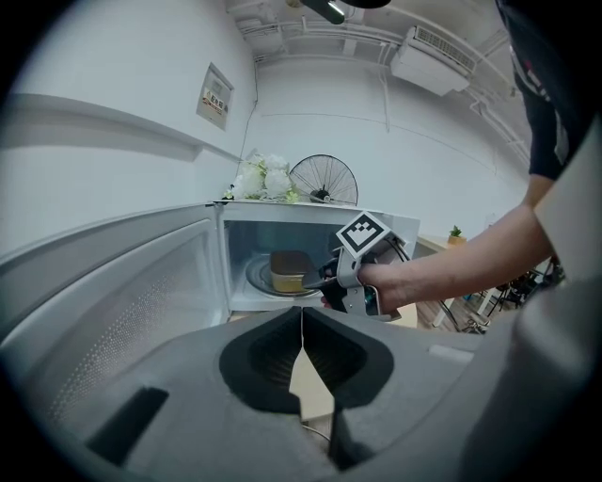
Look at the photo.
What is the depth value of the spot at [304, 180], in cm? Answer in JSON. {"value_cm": 118.7}
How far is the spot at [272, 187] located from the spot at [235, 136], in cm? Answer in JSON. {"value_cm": 162.4}
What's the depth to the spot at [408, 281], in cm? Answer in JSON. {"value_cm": 15.0}
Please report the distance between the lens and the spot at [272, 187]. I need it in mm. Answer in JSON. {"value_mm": 242}
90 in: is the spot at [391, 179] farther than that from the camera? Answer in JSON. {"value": false}
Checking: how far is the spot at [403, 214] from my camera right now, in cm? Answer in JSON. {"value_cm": 165.8}
